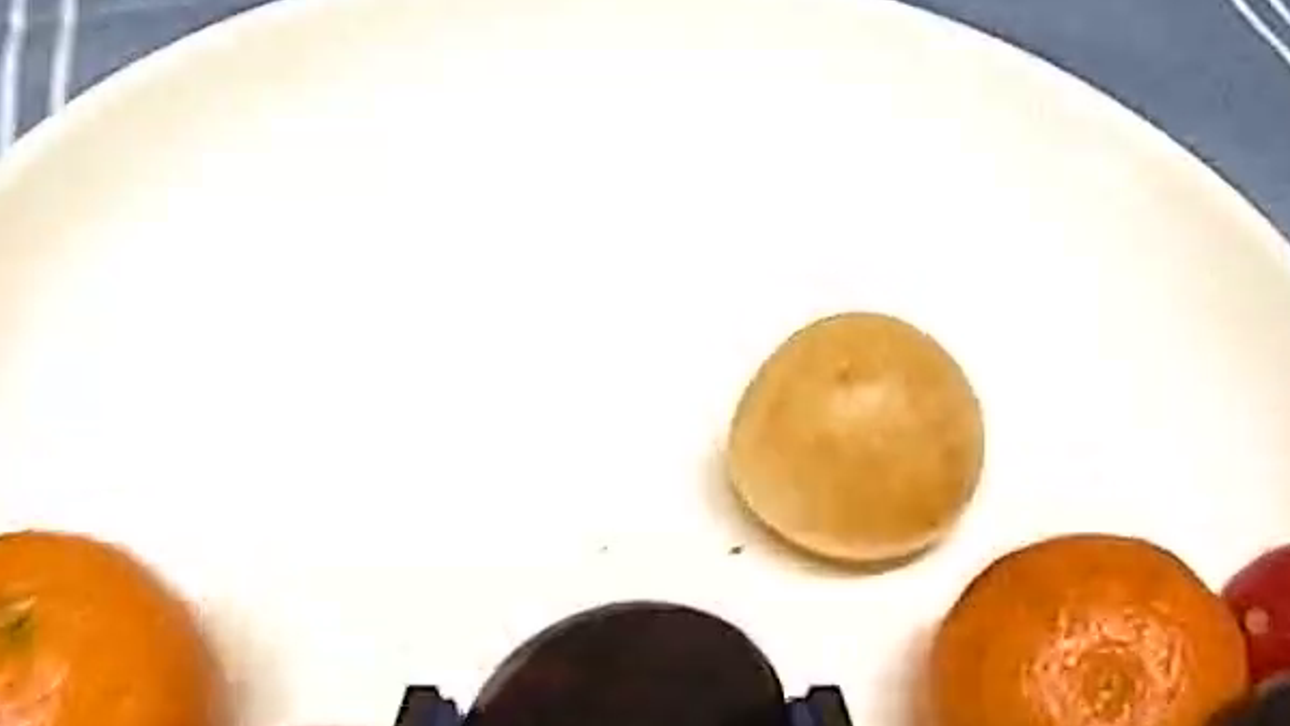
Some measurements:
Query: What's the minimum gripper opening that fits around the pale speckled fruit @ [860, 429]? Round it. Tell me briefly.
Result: About 0.04 m, judging by the image.
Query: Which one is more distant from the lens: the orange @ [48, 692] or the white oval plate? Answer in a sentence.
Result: The white oval plate is more distant.
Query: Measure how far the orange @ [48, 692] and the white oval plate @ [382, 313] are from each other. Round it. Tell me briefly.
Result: Close to 0.10 m.
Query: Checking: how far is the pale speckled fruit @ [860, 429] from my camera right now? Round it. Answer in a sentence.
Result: The pale speckled fruit @ [860, 429] sits about 0.18 m away.
